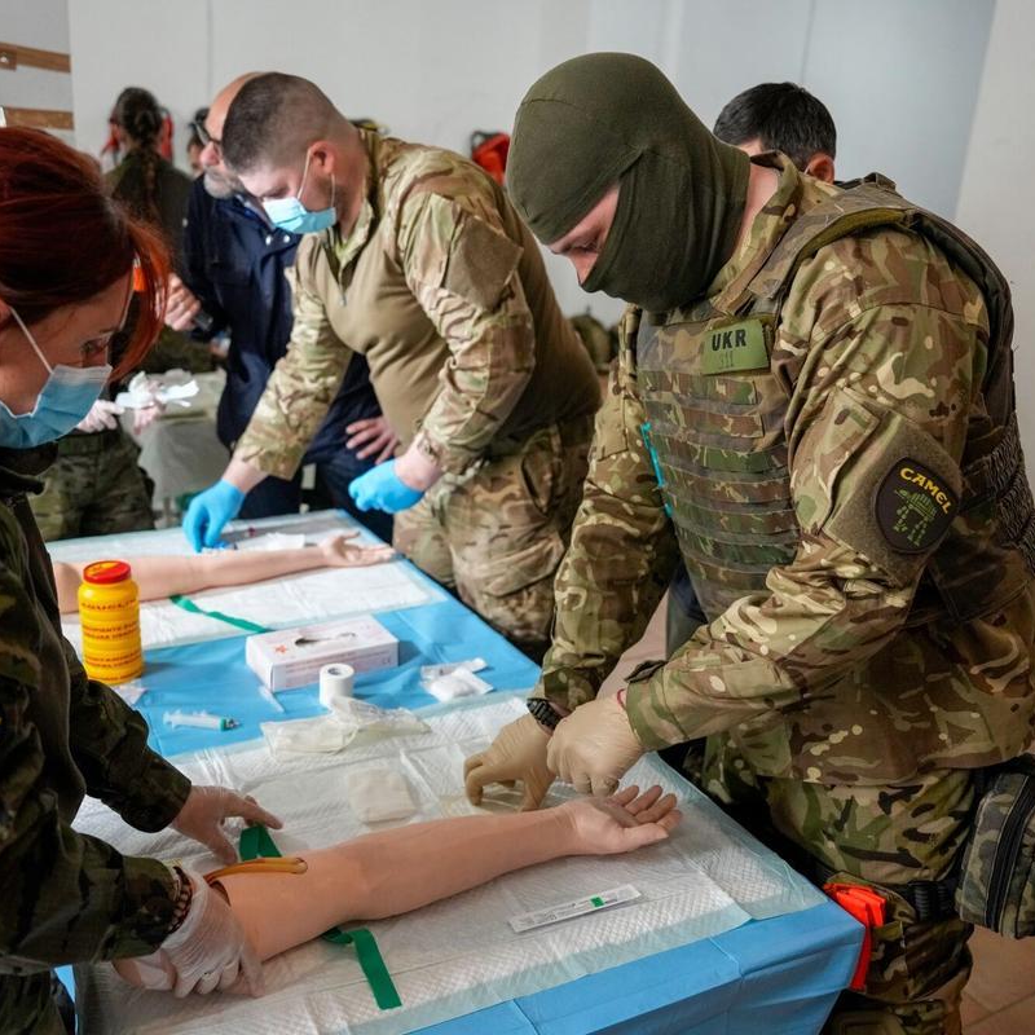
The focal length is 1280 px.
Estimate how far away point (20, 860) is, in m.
1.065
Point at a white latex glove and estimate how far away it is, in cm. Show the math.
Location: (198, 951)
Endpoints: (124, 980), (246, 933)
Apparent span = √((246 − 124)² + (980 − 933)²) = 131 px
Physical span ≈ 12.6 cm
Distance = focal length × physical span ÷ apparent span = 1280 × 12.6 ÷ 131 = 123.1 cm
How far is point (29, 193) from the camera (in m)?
1.080
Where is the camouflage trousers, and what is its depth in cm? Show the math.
Location: (505, 529)
Endpoints: (467, 604), (564, 421)
Apparent span = √((564 − 467)² + (604 − 421)²) = 207 px
Physical span ≈ 38.7 cm
Distance = focal length × physical span ÷ apparent span = 1280 × 38.7 ÷ 207 = 239.3 cm
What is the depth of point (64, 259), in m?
1.101
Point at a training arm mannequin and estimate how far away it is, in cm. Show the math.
Location: (435, 864)
Endpoints: (233, 911), (674, 802)
Apparent span = √((674 − 233)² + (911 − 802)²) = 454 px
Physical span ≈ 50.4 cm
Distance = focal length × physical span ÷ apparent span = 1280 × 50.4 ÷ 454 = 142.1 cm
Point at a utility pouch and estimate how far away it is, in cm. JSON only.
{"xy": [1029, 849], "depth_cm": 140.6}
